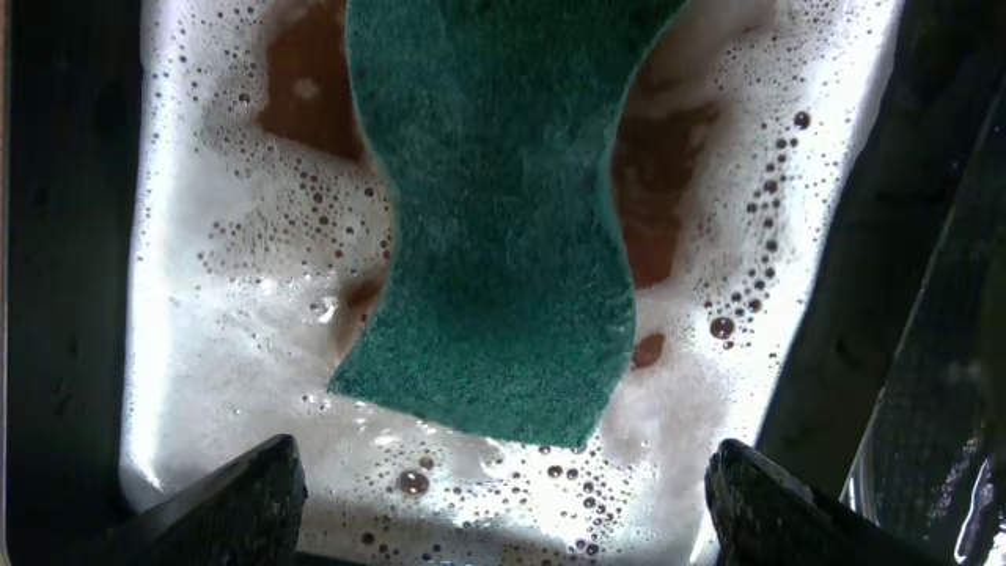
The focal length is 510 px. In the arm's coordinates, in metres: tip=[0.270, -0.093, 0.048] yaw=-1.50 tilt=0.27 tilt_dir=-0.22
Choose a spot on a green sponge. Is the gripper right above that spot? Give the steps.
Green sponge: at (491, 352)
Where the gripper would land: (494, 403)
Gap right in the picture ≈ -0.001 m
Gap up in the picture ≈ 0.013 m
Picture right, in the arm's axes = (cos(yaw), sin(yaw)) = (cos(-1.50), sin(-1.50)) = (0.071, -0.997)
Picture up, in the arm's axes = (-sin(yaw), cos(yaw)) = (0.997, 0.071)
Move = gap right × picture right + gap up × picture up = -0.001 × (0.071, -0.997) + 0.013 × (0.997, 0.071) = (0.013, 0.002) m
New position = tip + move = (0.270, -0.093) + (0.013, 0.002) = (0.283, -0.091) m
Distance to move = √(0.013² + 0.002²) = 0.013 m
Lined up (within 0.02 m)? 0.013 < 0.02, so yes
